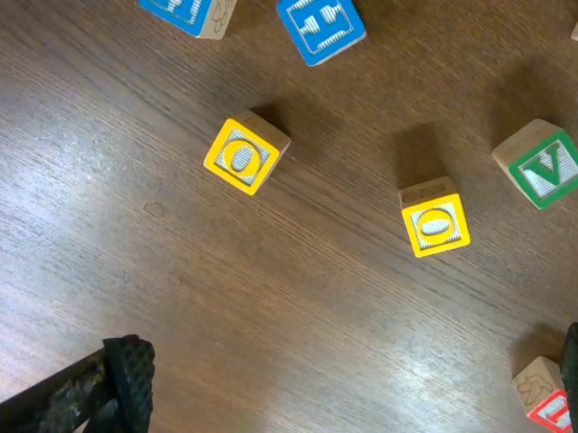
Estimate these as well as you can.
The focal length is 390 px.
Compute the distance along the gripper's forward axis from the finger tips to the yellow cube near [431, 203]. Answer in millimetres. Approximately 111 millimetres.
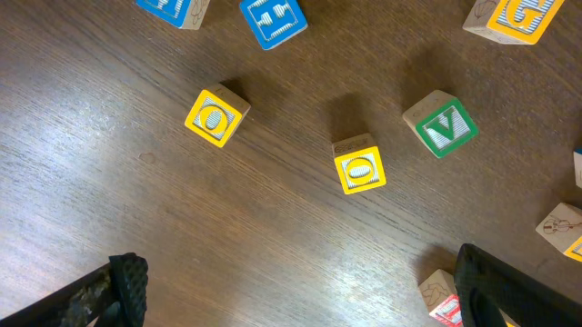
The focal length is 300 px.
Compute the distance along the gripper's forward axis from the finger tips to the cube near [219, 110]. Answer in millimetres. Approximately 119 millimetres.
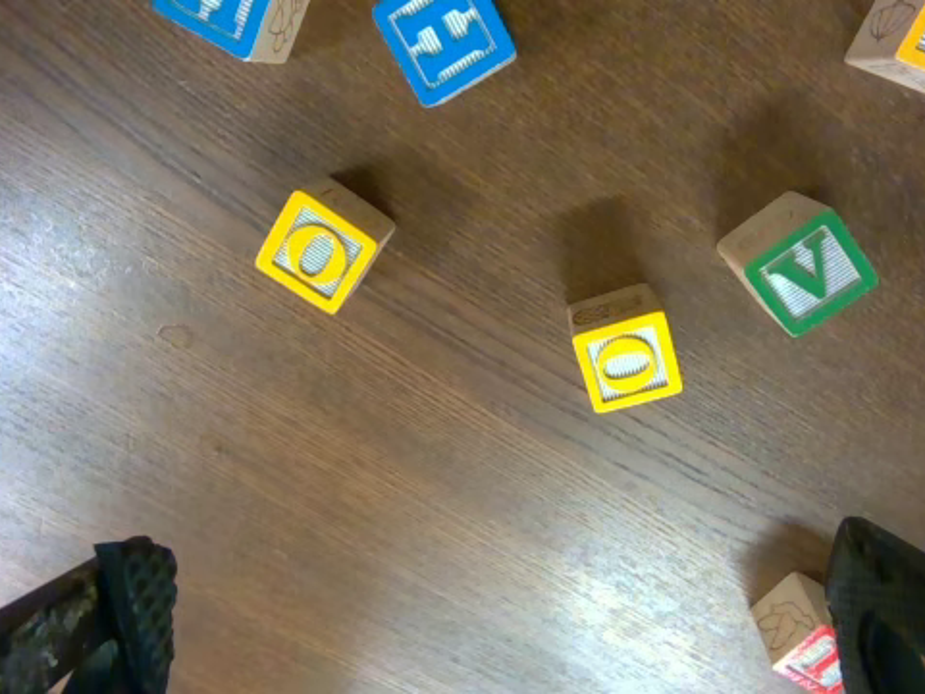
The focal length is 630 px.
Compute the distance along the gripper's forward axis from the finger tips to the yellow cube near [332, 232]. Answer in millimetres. Approximately 119 millimetres.
